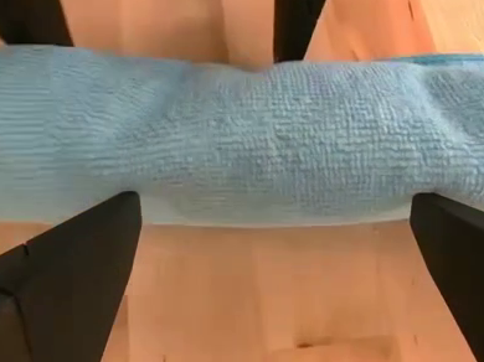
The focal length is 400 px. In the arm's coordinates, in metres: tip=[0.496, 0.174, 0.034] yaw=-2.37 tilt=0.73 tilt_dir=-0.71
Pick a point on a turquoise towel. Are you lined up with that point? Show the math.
Turquoise towel: pixel (308, 143)
Going straight down, the gripper lands at: (291, 211)
Gap right in the image ≈ 0.005 m
Gap up in the image ≈ 0.017 m
Image right, in the arm's axes = (cos(yaw), sin(yaw)) = (cos(-2.37), sin(-2.37)) = (-0.717, -0.697)
Image up, in the arm's axes = (-sin(yaw), cos(yaw)) = (0.697, -0.717)
Move = gap right × image right + gap up × image up = 0.005 × (-0.717, -0.697) + 0.017 × (0.697, -0.717) = (0.008, -0.016) m
Target = tip + move = (0.496, 0.174) + (0.008, -0.016) = (0.504, 0.158) m
Length of the move = √(0.008² + (-0.016)²) = 0.018 m
Lined up (within 0.02 m)? 0.018 < 0.02, so yes
